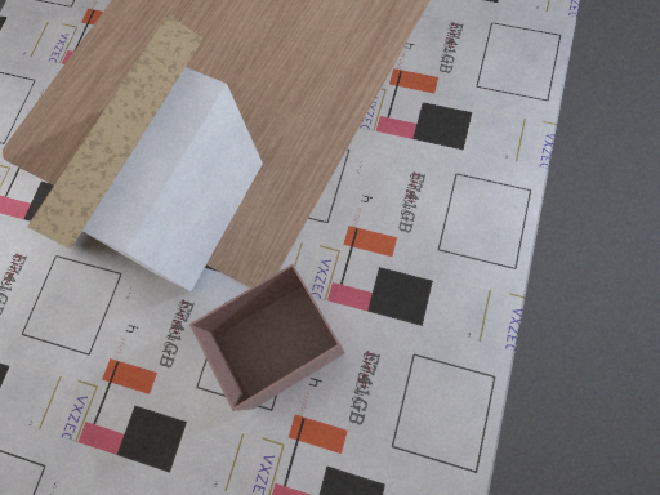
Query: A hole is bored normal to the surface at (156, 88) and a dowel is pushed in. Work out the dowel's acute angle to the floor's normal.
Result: 35°
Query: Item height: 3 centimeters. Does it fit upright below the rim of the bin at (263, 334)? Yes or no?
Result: yes
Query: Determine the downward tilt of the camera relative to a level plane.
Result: 73°
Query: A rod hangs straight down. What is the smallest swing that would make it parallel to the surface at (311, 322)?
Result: 90°
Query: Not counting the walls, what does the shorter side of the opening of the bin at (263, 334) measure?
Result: 6 centimeters
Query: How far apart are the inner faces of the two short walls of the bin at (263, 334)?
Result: 8 centimeters
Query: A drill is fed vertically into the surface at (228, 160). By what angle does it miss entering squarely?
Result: 90°
